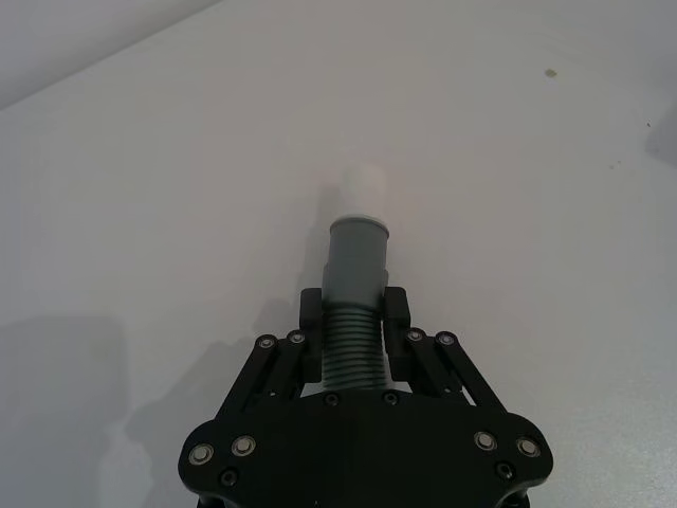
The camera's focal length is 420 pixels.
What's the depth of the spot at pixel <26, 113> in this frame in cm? 20.9cm
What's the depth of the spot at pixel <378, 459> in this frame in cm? 8.9cm
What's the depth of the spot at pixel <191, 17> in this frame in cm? 24.5cm
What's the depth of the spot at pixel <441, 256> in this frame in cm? 18.4cm
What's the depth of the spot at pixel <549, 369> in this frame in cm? 16.7cm
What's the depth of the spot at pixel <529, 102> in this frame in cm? 22.7cm
